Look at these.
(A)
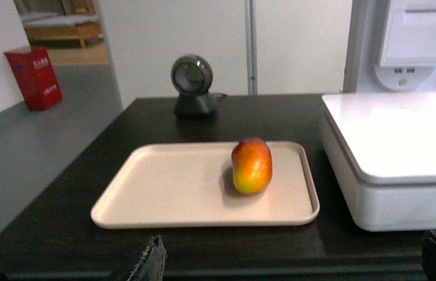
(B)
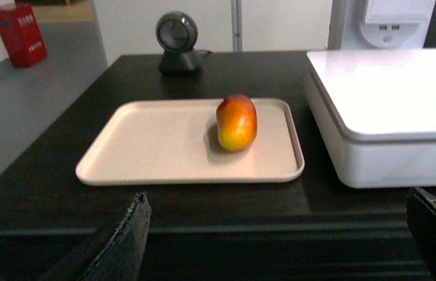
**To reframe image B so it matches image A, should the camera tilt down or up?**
up

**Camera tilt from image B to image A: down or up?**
up

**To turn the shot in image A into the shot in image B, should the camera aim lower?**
yes

